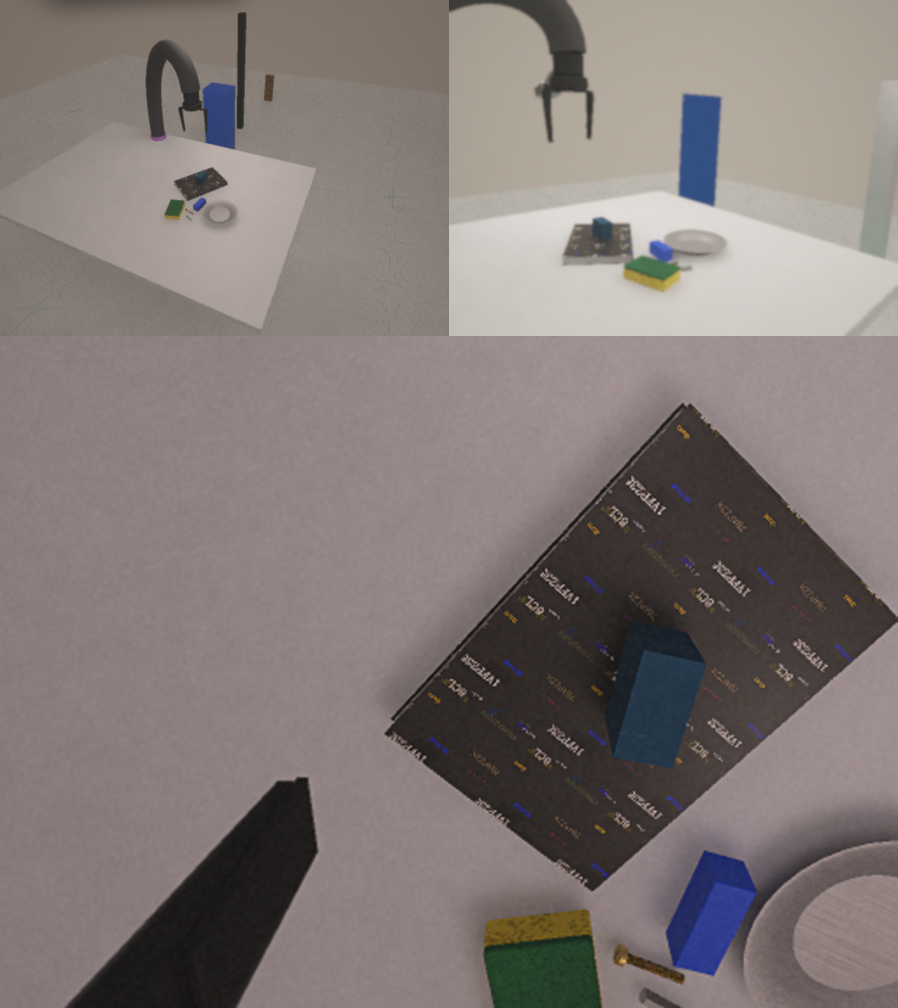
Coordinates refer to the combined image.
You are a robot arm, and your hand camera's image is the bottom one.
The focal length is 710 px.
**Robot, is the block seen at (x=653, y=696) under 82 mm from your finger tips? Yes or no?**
no

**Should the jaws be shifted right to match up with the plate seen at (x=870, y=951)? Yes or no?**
yes

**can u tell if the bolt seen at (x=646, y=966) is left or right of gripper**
Right, no doubt.

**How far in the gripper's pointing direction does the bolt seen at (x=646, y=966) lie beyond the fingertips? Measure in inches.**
That'd be 8.9 in.

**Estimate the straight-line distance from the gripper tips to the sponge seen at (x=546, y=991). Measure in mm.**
My estimate: 321 mm.

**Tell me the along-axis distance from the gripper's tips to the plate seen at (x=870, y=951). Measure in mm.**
Approximately 234 mm.

